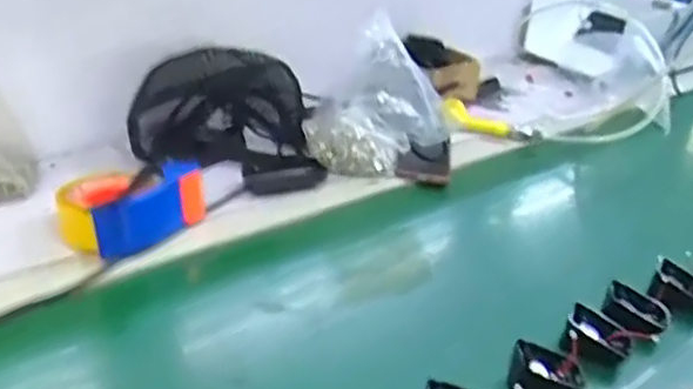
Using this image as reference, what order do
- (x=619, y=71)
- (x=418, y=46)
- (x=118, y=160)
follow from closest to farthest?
(x=118, y=160)
(x=418, y=46)
(x=619, y=71)

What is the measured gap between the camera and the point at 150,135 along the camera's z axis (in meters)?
0.956

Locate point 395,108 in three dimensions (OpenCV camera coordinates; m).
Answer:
(0.064, -0.113, 0.958)

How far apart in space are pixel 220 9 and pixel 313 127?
0.795m

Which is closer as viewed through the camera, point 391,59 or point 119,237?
point 119,237

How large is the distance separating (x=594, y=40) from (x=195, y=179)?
0.986 m

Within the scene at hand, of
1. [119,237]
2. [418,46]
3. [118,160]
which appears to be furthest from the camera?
[418,46]

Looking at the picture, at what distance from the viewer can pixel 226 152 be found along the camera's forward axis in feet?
3.173

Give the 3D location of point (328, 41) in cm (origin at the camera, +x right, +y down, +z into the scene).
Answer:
(-4.4, -36.6, 174.6)

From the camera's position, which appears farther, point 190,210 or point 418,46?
point 418,46

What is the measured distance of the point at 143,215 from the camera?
0.782 metres

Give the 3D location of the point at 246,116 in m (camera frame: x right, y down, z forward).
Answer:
(-0.146, -0.112, 1.056)

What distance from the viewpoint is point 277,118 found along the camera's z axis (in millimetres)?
1048

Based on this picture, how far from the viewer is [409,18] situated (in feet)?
5.170

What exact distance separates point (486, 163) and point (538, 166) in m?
0.098

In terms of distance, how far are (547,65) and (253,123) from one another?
0.729 meters

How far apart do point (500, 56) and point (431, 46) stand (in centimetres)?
33.5

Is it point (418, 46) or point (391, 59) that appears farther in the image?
point (418, 46)

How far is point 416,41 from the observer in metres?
1.276

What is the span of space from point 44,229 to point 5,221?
1.62 inches

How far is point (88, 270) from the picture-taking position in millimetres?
738

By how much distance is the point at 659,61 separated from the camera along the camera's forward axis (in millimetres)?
1233

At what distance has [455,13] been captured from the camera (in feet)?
5.120
